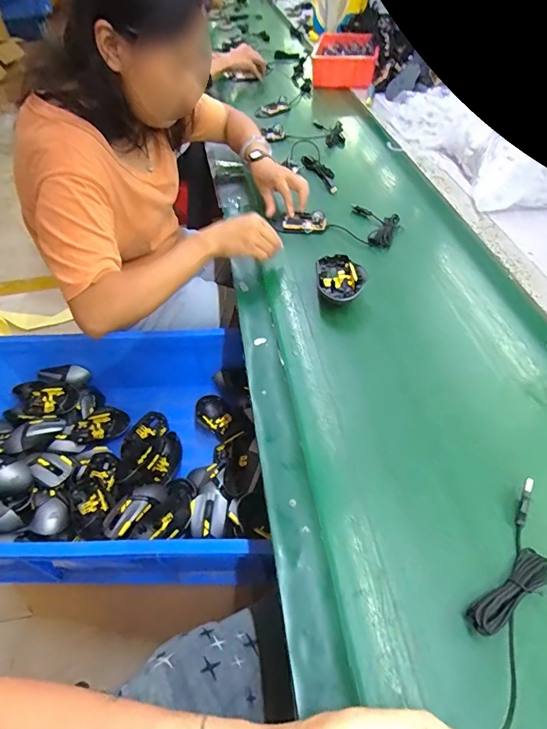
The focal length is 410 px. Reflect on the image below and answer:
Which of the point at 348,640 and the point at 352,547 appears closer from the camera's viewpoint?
the point at 348,640

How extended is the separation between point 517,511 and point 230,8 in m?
2.524

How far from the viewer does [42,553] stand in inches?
23.39

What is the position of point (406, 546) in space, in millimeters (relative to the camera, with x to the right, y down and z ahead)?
(136, 187, 419)

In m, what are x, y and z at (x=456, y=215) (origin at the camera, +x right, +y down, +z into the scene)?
(0.349, -0.285, 0.781)

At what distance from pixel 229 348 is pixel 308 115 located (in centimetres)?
74.2

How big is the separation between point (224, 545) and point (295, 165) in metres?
0.777

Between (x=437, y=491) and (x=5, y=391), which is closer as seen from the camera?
(x=437, y=491)

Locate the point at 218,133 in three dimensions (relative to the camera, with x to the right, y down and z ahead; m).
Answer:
(-0.120, -0.505, 0.893)

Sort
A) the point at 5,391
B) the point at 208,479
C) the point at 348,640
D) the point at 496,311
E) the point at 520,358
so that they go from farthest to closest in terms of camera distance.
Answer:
the point at 5,391
the point at 208,479
the point at 496,311
the point at 520,358
the point at 348,640

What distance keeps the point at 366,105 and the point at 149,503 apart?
3.871 ft

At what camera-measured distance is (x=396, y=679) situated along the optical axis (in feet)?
1.127

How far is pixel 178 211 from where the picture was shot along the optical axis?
1.563m

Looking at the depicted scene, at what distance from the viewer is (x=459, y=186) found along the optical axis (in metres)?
0.841

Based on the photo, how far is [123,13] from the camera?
55.0 centimetres

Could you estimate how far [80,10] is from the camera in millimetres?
550

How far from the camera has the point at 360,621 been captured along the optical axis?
376 millimetres

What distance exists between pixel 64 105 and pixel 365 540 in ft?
2.359

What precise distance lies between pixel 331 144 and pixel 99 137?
0.579 metres

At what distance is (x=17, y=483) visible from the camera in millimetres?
728

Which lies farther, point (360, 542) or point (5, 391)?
point (5, 391)

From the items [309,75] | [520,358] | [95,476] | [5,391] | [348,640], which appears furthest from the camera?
[309,75]

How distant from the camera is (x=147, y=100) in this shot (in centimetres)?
63.2
